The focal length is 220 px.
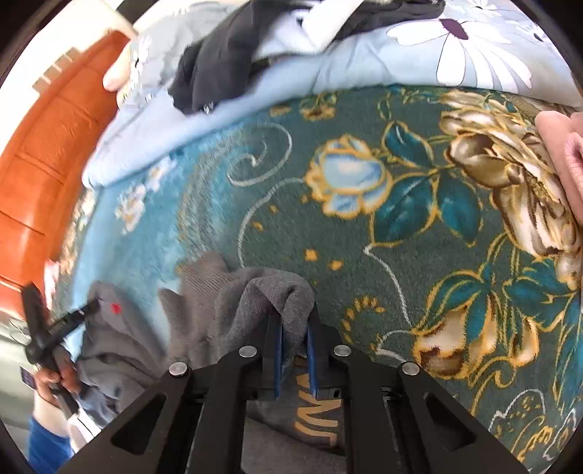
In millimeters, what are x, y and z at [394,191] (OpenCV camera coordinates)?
(77, -43, 147)

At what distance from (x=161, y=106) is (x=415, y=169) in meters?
0.51

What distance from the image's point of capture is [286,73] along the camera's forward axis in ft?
0.62

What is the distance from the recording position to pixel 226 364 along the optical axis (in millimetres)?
67

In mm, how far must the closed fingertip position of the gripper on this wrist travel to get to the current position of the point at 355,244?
62

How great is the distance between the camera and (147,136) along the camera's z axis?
1.052ft

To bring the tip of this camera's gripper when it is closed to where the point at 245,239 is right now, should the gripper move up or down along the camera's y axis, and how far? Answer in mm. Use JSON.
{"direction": "up", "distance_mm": 46}

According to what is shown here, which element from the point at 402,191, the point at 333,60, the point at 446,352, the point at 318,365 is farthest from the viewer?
the point at 333,60

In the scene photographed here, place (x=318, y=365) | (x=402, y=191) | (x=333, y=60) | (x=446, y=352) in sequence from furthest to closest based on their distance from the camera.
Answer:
(x=333, y=60)
(x=402, y=191)
(x=446, y=352)
(x=318, y=365)

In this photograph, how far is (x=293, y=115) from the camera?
0.22 m

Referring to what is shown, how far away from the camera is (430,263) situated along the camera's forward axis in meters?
0.12

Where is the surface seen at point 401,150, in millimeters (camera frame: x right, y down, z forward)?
(92, -82, 155)

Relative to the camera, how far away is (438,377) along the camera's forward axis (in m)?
0.10

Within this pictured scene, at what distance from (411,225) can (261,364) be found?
125mm

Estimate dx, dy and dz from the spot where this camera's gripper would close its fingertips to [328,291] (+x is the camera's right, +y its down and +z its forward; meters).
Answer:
(0.025, -0.009, 0.015)

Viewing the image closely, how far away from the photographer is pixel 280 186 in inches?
7.54

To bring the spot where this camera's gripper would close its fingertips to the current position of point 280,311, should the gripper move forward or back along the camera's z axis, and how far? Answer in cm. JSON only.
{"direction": "back", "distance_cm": 2.4}

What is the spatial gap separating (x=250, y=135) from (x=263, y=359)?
0.801 feet

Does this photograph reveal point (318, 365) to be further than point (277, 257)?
No

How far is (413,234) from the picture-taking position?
132mm

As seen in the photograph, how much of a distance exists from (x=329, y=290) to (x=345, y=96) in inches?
8.19

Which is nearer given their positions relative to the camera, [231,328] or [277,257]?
[231,328]

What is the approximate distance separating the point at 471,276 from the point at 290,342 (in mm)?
118

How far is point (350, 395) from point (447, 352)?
0.295 ft

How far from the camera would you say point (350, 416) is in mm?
47

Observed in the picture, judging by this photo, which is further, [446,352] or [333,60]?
[333,60]

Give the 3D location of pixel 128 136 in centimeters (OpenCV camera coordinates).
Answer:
(-38.1, -26.7, 37.4)
